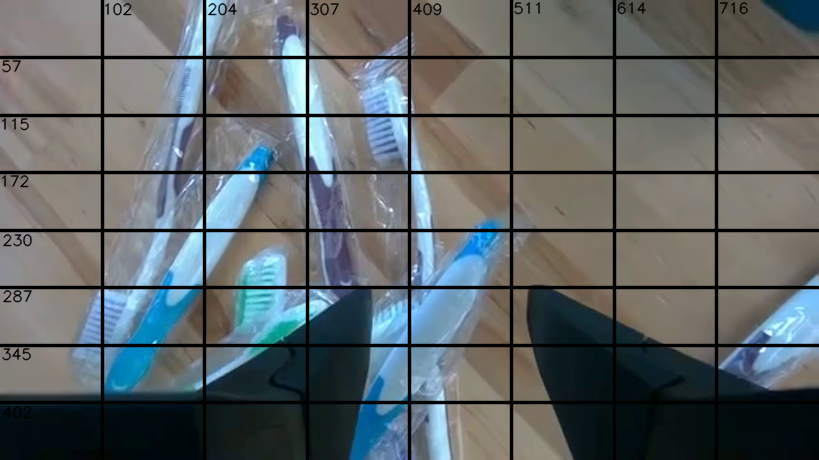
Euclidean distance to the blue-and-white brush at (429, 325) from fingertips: 1.3 cm
